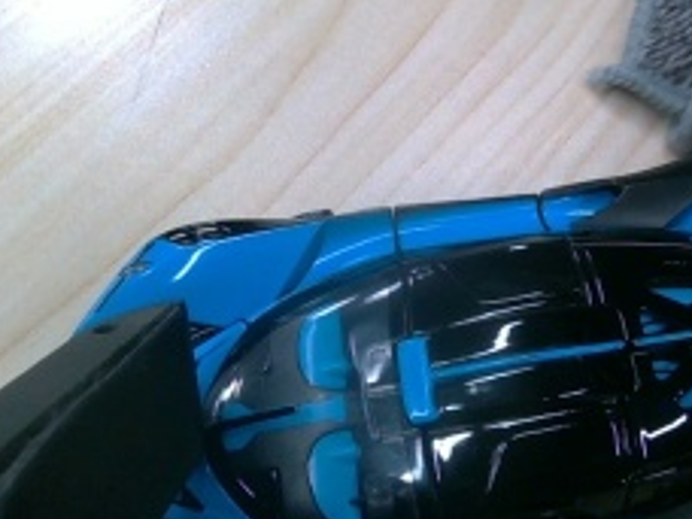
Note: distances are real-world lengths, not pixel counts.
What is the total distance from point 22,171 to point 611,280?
121mm

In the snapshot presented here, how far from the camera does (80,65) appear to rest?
0.518 ft

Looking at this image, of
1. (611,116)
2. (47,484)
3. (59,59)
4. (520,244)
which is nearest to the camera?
(47,484)

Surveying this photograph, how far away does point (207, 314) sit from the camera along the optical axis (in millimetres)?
106

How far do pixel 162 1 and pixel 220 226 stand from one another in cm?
8.1

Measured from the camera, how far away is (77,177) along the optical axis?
146 mm

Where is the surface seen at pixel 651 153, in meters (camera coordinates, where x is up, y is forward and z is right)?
(0.023, 0.133, 0.065)

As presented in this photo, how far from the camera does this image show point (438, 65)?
14.8cm

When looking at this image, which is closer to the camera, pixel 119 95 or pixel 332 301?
pixel 332 301

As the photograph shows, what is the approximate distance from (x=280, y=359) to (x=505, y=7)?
10.2 cm

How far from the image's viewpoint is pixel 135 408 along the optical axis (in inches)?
3.01

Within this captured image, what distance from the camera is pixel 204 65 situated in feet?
0.506

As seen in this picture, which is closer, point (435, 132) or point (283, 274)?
point (283, 274)

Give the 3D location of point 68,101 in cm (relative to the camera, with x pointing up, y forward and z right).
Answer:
(3.4, 15.4, -5.9)

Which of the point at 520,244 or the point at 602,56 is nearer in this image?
the point at 520,244

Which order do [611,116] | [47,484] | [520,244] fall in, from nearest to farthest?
[47,484]
[520,244]
[611,116]

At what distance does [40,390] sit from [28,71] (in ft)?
0.362

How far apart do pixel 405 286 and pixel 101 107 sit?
0.091m

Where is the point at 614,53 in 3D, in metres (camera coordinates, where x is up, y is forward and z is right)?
(0.047, 0.144, 0.062)

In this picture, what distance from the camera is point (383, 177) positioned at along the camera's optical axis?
13.8 centimetres

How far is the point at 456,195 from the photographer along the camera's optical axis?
13.4 centimetres

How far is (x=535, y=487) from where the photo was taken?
0.267ft

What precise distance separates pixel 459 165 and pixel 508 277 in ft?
0.168
